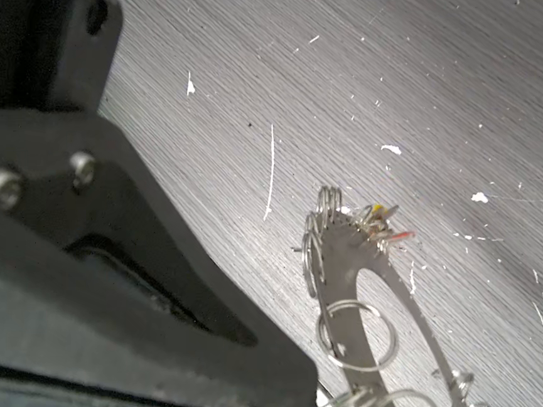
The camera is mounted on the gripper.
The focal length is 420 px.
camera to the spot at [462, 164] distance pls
0.312 meters.
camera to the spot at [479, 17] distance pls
0.315 meters.
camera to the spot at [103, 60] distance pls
0.112 meters.
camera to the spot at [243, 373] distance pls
0.076 meters.
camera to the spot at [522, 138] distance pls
0.296 meters.
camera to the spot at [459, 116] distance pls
0.316 meters.
